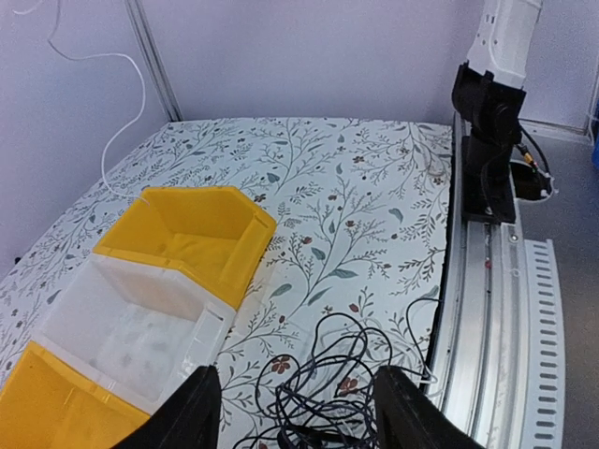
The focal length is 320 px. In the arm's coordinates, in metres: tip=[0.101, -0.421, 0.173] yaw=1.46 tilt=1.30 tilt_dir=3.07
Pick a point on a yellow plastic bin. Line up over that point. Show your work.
Yellow plastic bin: at (52, 407)
Where the gripper would land: below the picture
Error right in the picture ≈ -0.286 m
Error up in the picture ≈ 0.005 m
Picture right, in the arm's axes = (cos(yaw), sin(yaw)) = (cos(1.46), sin(1.46)) = (0.111, 0.994)
Picture up, in the arm's axes = (-sin(yaw), cos(yaw)) = (-0.994, 0.111)
Move = error right · picture right + error up · picture up = -0.286 · (0.111, 0.994) + 0.005 · (-0.994, 0.111) = (-0.037, -0.284) m
Goal = tip + move = (0.101, -0.421) + (-0.037, -0.284) = (0.064, -0.705) m
Length of the move = √((-0.037)² + (-0.284)²) = 0.286 m
Already lined up (within 0.02 m)? 0.286 ≥ 0.02, so no
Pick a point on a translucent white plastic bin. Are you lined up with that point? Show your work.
Translucent white plastic bin: at (134, 325)
Where the gripper would land: below the picture
Error right in the picture ≈ -0.214 m
Error up in the picture ≈ 0.126 m
Picture right, in the arm's axes = (cos(yaw), sin(yaw)) = (cos(1.46), sin(1.46)) = (0.111, 0.994)
Picture up, in the arm's axes = (-sin(yaw), cos(yaw)) = (-0.994, 0.111)
Move = error right · picture right + error up · picture up = -0.214 · (0.111, 0.994) + 0.126 · (-0.994, 0.111) = (-0.149, -0.199) m
Goal = tip + move = (0.101, -0.421) + (-0.149, -0.199) = (-0.048, -0.620) m
Length of the move = √((-0.149)² + (-0.199)²) = 0.249 m
Lined up (within 0.02 m)? 0.249 ≥ 0.02, so no
